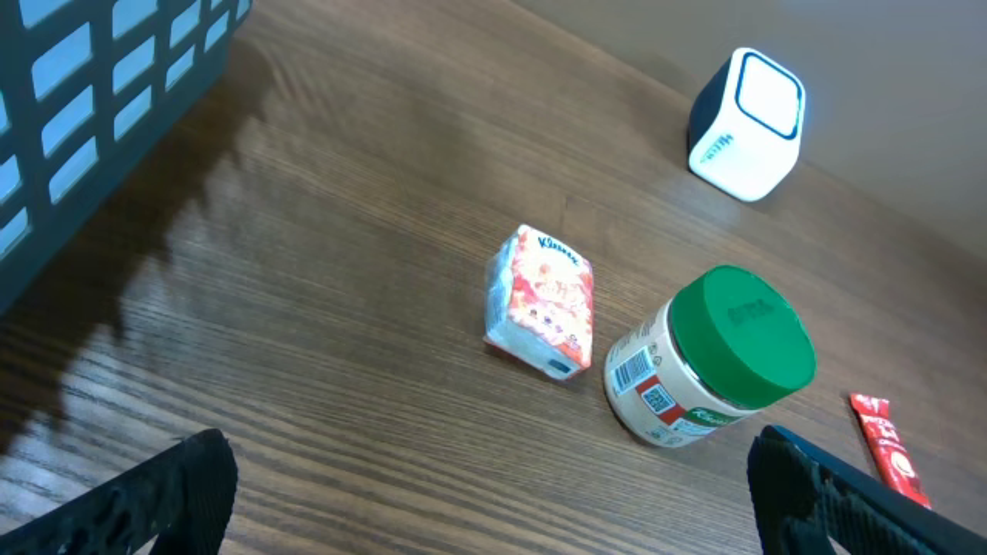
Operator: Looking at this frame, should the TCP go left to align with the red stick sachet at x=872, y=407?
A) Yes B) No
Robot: B)
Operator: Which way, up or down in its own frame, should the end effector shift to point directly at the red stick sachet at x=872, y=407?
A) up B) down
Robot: B)
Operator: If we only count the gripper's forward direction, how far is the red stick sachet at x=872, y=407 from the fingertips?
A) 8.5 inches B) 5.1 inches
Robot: A)
